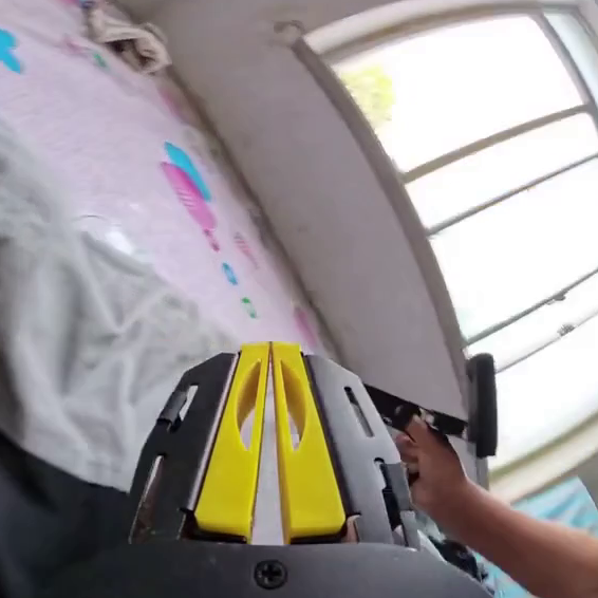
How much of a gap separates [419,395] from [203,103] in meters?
1.470

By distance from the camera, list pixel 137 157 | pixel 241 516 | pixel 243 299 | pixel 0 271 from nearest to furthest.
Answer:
pixel 241 516 → pixel 0 271 → pixel 137 157 → pixel 243 299

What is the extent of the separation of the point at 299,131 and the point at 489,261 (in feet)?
3.335

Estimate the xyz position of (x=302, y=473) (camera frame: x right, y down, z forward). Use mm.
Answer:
(2, 43, 66)

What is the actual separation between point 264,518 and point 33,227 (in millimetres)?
313

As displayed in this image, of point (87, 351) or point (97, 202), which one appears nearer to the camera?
point (87, 351)

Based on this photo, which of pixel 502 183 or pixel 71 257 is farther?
pixel 502 183

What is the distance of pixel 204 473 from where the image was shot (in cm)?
6.3

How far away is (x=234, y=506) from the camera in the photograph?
0.056m

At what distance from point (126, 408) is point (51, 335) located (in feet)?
0.229

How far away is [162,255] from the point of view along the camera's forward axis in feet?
1.046

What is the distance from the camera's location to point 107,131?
314mm

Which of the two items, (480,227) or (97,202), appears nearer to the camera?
(97,202)

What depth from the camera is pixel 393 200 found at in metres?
1.022

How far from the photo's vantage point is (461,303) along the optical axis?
1351mm

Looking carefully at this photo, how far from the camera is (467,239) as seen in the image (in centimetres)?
126.0

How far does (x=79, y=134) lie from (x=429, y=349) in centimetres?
124.8

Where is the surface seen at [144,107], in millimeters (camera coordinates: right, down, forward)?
(-289, -398, 484)

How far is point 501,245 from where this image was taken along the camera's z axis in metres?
1.255

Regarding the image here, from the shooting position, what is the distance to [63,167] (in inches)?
8.27

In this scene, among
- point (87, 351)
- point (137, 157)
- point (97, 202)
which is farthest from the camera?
point (137, 157)

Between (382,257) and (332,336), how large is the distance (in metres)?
0.361

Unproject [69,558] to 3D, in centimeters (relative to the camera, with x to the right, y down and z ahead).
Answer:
(-10.9, 12.1, 7.6)
